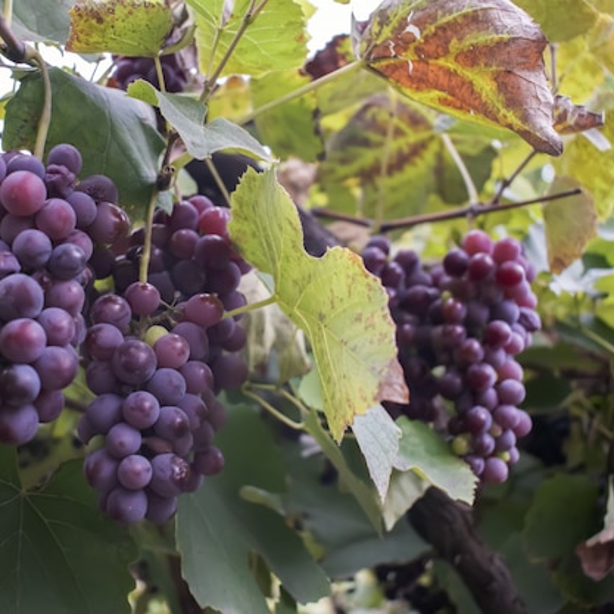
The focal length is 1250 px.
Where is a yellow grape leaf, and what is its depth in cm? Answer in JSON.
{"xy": [321, 302], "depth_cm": 58.5}
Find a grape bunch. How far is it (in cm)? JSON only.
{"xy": [164, 361], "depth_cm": 56.8}
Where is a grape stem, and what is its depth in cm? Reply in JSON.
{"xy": [439, 215], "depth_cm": 88.9}
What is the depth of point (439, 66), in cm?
63.8
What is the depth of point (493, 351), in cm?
74.7
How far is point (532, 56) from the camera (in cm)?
61.5
